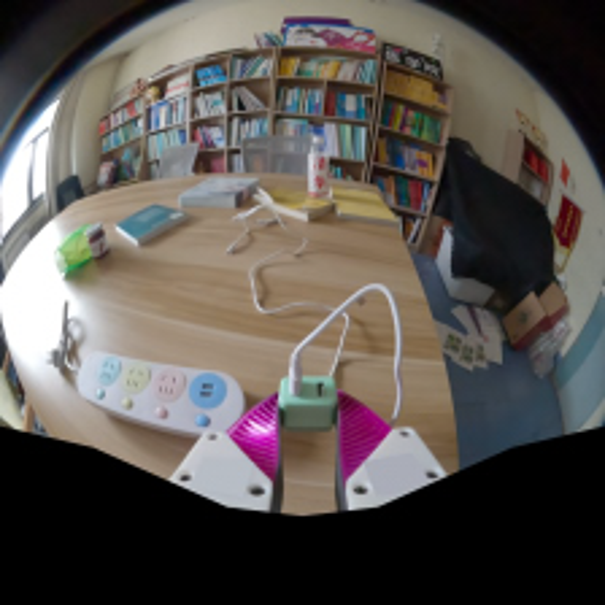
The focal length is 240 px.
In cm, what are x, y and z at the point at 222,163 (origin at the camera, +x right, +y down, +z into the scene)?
(-72.7, -125.8, 178.6)

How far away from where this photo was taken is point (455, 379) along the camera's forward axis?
3.339 ft

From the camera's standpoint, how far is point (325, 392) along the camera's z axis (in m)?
0.125

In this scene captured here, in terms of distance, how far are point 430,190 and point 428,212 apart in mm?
196

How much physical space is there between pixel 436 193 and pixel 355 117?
2.953ft

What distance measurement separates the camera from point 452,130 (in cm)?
127.6

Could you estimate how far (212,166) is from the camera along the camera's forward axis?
5.957ft

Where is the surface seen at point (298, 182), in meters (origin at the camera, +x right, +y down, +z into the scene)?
(-0.018, -0.484, 0.870)

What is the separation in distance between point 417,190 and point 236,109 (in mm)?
1673

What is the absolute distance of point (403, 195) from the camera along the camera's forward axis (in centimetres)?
170.0

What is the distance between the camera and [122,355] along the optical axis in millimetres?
260

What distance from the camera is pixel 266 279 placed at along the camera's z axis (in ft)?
1.312

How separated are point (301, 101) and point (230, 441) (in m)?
2.080

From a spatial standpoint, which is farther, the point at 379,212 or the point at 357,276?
the point at 379,212

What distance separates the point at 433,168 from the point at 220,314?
6.683ft

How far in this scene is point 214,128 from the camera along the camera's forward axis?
1553mm

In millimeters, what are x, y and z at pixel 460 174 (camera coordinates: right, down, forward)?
(1192, -968, 1277)

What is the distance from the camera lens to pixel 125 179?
1884 mm

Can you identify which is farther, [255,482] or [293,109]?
[293,109]

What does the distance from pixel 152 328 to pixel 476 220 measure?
6.038 ft

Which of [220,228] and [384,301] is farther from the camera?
[220,228]

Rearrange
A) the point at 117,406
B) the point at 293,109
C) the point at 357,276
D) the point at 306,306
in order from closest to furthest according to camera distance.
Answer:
1. the point at 117,406
2. the point at 306,306
3. the point at 357,276
4. the point at 293,109

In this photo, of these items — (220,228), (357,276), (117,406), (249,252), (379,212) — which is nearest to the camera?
(117,406)
